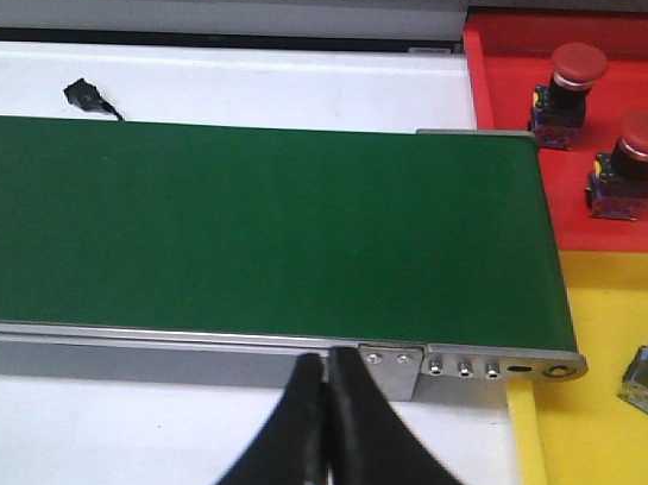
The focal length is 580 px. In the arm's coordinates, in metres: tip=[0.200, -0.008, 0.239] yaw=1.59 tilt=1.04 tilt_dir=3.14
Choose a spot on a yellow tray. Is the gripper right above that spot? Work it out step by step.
Yellow tray: at (604, 468)
Where the gripper would land: below the image
Gap right in the image: about 0.154 m
Gap up in the image: about 0.053 m
Image right, in the arm's axes = (cos(yaw), sin(yaw)) = (cos(1.59), sin(1.59)) = (-0.019, 1.000)
Image up, in the arm's axes = (-sin(yaw), cos(yaw)) = (-1.000, -0.019)
Move = gap right * image right + gap up * image up = 0.154 * (-0.019, 1.000) + 0.053 * (-1.000, -0.019) = (-0.056, 0.153) m
Goal = tip + move = (0.200, -0.008) + (-0.056, 0.153) = (0.144, 0.145) m
Distance to move = sqrt((-0.056)^2 + 0.153^2) = 0.163 m
Lined up (within 0.02 m)? 0.163 >= 0.02, so no
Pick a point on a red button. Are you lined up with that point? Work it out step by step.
Red button: at (580, 62)
Where the gripper would land: below the image
Gap right in the image: about 0.181 m
Gap up in the image: about 0.300 m
Image right, in the arm's axes = (cos(yaw), sin(yaw)) = (cos(1.59), sin(1.59)) = (-0.019, 1.000)
Image up, in the arm's axes = (-sin(yaw), cos(yaw)) = (-1.000, -0.019)
Move = gap right * image right + gap up * image up = 0.181 * (-0.019, 1.000) + 0.300 * (-1.000, -0.019) = (-0.303, 0.175) m
Goal = tip + move = (0.200, -0.008) + (-0.303, 0.175) = (-0.103, 0.167) m
Distance to move = sqrt((-0.303)^2 + 0.175^2) = 0.350 m
Lined up (within 0.02 m)? 0.350 >= 0.02, so no
